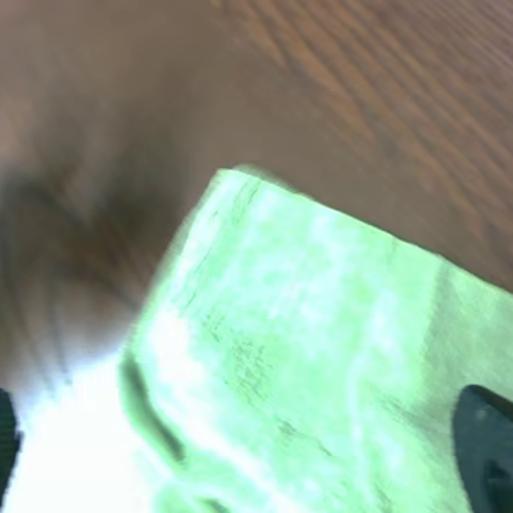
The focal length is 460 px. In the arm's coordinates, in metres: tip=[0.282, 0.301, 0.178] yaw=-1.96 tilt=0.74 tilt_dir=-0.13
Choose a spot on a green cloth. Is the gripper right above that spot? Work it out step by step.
Green cloth: pixel (319, 334)
Going straight down, the gripper lands at: (301, 400)
Error right in the picture ≈ 0.013 m
Error up in the picture ≈ 0.038 m
Picture right, in the arm's axes = (cos(yaw), sin(yaw)) = (cos(-1.96), sin(-1.96)) = (-0.379, -0.925)
Picture up, in the arm's axes = (-sin(yaw), cos(yaw)) = (0.925, -0.379)
Move = error right × picture right + error up × picture up = 0.013 × (-0.379, -0.925) + 0.038 × (0.925, -0.379) = (0.030, -0.026) m
Target = tip + move = (0.282, 0.301) + (0.030, -0.026) = (0.312, 0.275) m
Length of the move = √(0.030² + (-0.026)²) = 0.040 m
Lined up (within 0.02 m)? 0.040 ≥ 0.02, so no
